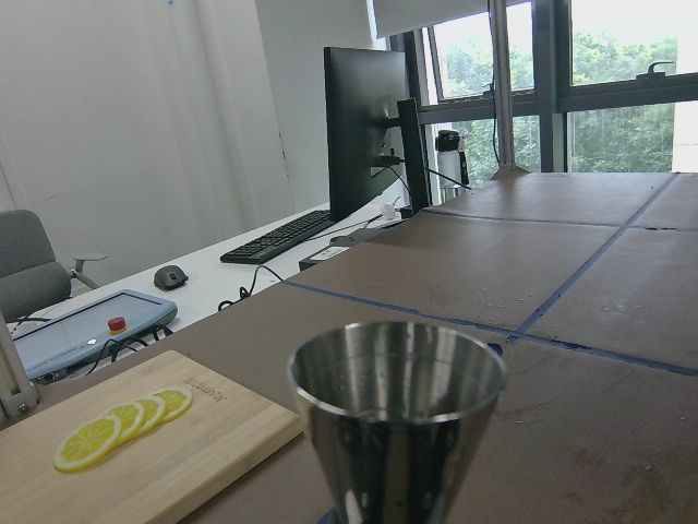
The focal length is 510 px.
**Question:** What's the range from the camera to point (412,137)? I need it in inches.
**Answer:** 44.6 in

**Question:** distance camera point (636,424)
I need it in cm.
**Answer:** 39.2 cm

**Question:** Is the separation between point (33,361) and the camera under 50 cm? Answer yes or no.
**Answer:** No

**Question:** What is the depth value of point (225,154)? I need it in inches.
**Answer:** 102.0 in

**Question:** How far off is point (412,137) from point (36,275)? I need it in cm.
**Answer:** 173.0 cm

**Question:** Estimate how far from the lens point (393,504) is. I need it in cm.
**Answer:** 20.6 cm

